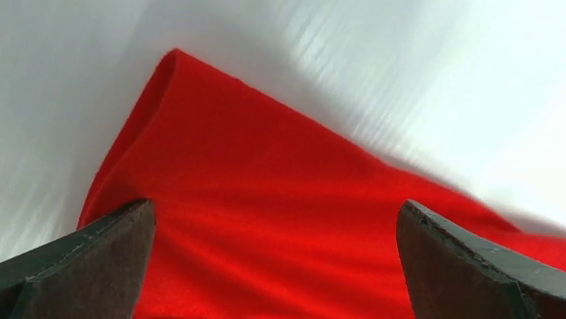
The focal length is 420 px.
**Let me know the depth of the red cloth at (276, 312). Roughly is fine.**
Around 18 centimetres.

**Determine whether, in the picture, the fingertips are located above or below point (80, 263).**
Above.

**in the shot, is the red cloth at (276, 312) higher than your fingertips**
No.

